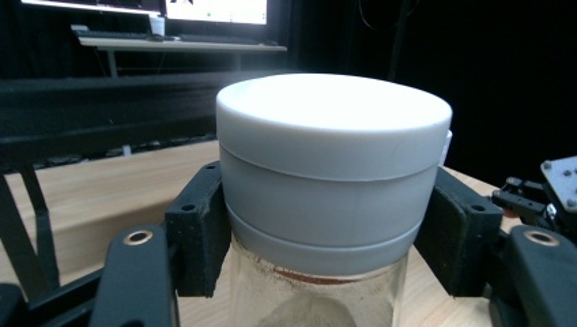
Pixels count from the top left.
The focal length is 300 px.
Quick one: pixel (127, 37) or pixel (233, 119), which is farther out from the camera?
I think pixel (127, 37).
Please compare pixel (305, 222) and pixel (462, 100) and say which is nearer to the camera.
Pixel (305, 222) is closer.
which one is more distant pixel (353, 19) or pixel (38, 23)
Pixel (38, 23) is the farther one.
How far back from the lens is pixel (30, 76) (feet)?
Looks like 5.6 ft.
